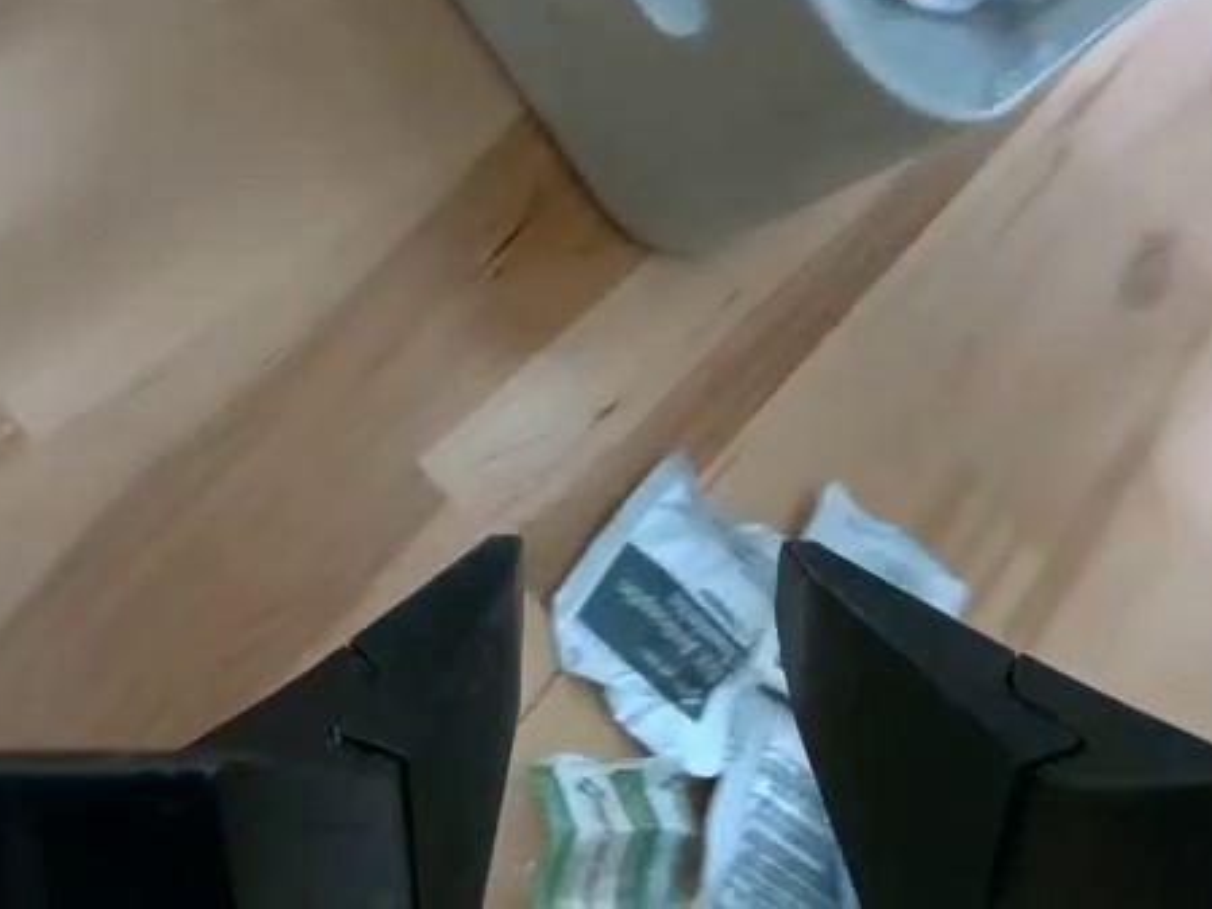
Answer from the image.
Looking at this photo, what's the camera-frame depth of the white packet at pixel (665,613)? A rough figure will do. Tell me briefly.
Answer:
About 182 mm.
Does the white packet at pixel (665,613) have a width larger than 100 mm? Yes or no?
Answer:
no
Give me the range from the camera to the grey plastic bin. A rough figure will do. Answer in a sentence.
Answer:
I'd estimate 142 mm.
